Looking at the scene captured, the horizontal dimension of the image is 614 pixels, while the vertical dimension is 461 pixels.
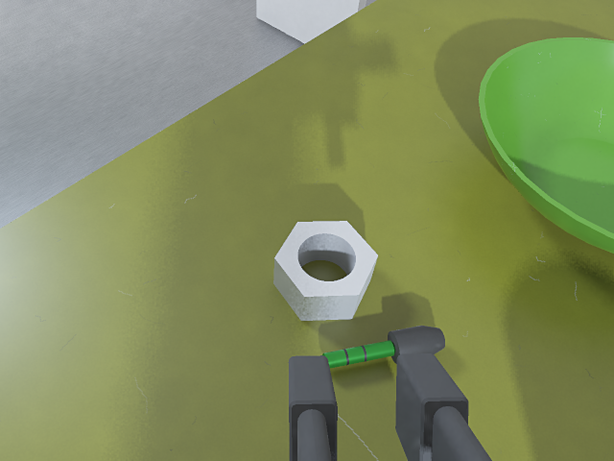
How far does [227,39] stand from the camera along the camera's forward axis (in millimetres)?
1451

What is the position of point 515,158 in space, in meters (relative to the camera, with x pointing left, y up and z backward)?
(-0.114, 0.039, -0.286)

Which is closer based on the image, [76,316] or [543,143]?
[76,316]

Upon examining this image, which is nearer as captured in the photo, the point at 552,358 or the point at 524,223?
the point at 552,358

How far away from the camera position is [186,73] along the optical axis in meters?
1.345

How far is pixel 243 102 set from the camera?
313mm

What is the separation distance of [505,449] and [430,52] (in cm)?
26.1

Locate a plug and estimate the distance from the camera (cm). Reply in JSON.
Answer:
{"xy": [391, 348], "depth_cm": 21.0}

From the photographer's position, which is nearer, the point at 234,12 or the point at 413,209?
the point at 413,209

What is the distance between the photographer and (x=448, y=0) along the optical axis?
1.331 feet

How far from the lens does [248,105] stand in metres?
0.311

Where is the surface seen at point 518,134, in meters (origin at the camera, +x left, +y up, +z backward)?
(-0.120, 0.054, -0.298)

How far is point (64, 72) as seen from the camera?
1312mm

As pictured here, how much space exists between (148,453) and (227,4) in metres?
1.581

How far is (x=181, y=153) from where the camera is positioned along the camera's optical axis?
0.283 metres

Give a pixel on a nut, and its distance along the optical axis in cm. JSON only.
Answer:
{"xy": [333, 250], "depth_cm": 23.8}

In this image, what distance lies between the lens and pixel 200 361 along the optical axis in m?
0.211

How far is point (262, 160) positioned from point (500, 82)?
0.454 ft

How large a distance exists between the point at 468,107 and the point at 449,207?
0.289ft
